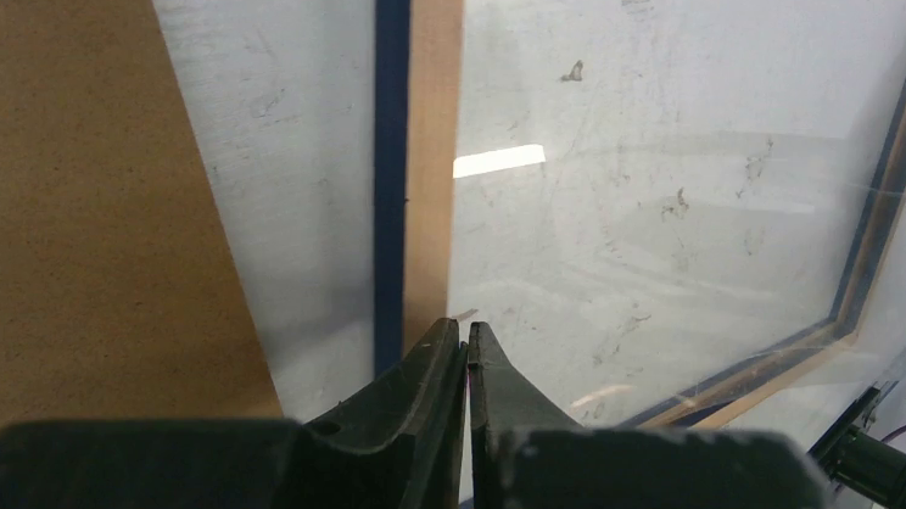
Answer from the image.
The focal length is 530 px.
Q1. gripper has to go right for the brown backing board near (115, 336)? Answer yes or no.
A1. no

